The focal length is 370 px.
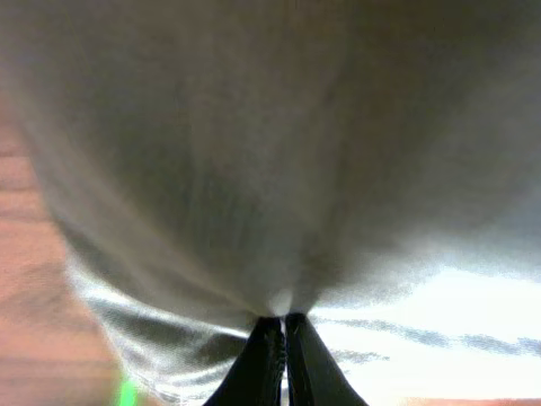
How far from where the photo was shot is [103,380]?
15.0 cm

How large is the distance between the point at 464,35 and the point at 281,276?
0.234 feet

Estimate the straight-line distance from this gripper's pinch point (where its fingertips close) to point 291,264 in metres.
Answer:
0.02

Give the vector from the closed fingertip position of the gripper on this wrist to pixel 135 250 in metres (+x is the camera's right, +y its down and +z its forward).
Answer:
(-0.038, -0.021, 0.001)

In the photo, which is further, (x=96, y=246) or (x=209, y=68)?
(x=96, y=246)

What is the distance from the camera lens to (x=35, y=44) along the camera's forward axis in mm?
62

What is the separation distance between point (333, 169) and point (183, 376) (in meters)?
0.10

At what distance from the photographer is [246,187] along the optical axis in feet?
0.27

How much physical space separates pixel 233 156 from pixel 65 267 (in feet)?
0.20

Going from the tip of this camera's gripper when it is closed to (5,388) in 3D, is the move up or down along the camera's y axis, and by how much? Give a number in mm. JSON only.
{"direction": "down", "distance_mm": 42}

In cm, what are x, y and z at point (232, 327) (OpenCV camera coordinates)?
(-1.2, 4.1, 12.1)

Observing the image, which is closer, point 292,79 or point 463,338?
point 292,79

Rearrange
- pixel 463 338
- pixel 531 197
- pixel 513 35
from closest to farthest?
pixel 513 35 < pixel 531 197 < pixel 463 338

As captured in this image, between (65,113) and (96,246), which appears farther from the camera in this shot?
(96,246)

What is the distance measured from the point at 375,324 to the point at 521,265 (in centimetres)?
4.6

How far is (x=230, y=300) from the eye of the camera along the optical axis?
0.11 m

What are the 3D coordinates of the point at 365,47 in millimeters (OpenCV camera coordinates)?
(16, -27, 62)

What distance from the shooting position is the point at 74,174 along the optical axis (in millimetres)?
79

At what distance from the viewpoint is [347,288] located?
0.11 meters

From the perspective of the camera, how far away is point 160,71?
0.07m

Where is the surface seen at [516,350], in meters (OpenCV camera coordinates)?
(0.087, 0.052, 0.125)

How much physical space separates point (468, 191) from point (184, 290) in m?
0.08

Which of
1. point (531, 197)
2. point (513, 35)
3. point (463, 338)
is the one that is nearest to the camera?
point (513, 35)

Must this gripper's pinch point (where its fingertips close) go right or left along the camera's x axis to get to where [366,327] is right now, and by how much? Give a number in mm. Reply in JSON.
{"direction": "right", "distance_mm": 29}

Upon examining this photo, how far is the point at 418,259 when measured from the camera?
3.89 inches

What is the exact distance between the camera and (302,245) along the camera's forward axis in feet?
0.31
